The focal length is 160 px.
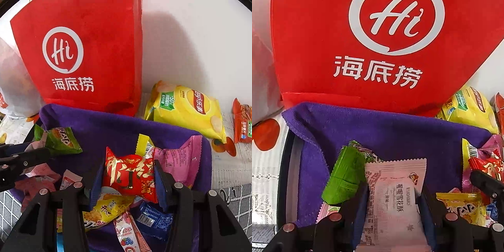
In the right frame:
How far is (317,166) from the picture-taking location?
16.3 cm

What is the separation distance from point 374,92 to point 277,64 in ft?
0.380

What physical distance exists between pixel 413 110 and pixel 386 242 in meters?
0.174

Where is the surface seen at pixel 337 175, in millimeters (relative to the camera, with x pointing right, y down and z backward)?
(-36, 43, -132)

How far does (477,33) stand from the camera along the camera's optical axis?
4.66 inches

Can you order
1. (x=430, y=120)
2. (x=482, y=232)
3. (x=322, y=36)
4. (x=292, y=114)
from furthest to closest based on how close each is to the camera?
(x=430, y=120) → (x=292, y=114) → (x=322, y=36) → (x=482, y=232)

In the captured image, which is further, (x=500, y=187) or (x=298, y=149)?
(x=298, y=149)

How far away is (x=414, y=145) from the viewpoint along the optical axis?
0.737 ft

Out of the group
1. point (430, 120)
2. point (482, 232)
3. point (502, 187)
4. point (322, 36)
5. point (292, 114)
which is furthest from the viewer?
point (430, 120)

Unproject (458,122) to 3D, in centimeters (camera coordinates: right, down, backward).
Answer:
(14.1, -1.0, -25.8)

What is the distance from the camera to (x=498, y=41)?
11.8 centimetres

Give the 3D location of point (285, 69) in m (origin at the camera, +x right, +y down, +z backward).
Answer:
(-0.097, -0.062, -0.140)

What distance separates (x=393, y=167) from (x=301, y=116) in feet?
0.394

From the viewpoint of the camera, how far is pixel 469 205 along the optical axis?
5.59 inches

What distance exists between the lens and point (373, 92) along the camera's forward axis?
189 millimetres

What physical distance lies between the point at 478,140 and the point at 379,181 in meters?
0.233

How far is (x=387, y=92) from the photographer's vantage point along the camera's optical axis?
0.190m

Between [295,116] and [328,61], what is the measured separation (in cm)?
6.9

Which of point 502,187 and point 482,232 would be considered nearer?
point 482,232

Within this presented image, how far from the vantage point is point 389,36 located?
13.2 cm

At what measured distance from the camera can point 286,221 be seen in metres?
0.115

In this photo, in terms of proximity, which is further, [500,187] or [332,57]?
[332,57]

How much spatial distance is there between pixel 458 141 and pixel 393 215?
0.679ft
